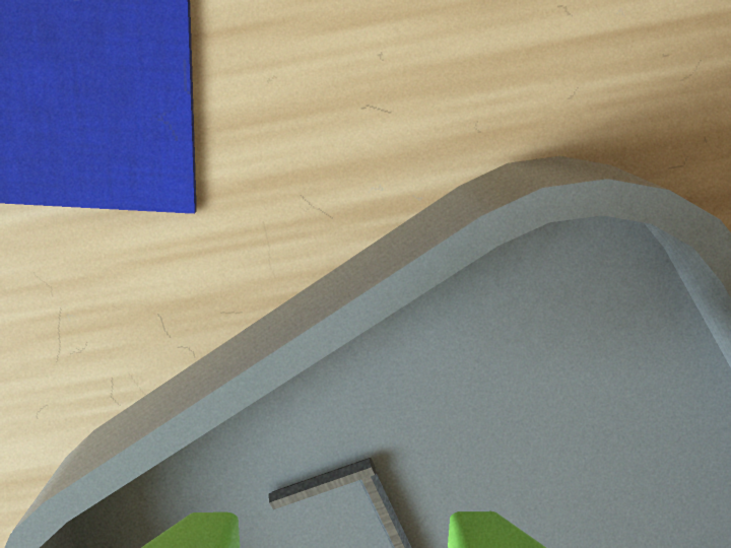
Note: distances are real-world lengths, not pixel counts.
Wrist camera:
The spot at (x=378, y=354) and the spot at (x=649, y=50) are 3.2 inches apart.
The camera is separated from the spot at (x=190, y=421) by 4.5 inches.
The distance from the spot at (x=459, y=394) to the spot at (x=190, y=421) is 2.3 inches.
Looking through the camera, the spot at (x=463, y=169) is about 4.9 inches away.
